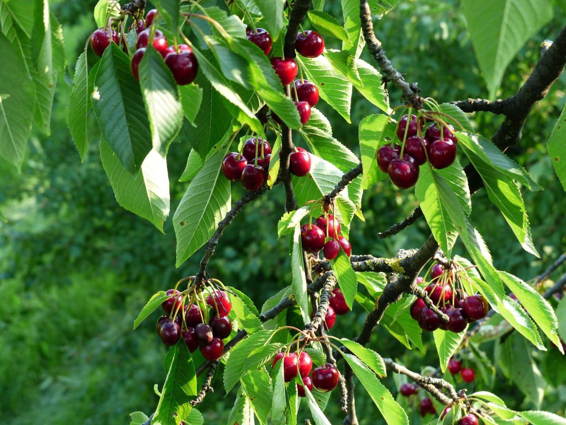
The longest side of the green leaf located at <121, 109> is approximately 8.1 cm.
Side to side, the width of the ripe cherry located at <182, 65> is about 2.0 cm.
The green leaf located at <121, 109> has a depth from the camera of 63.5 cm.
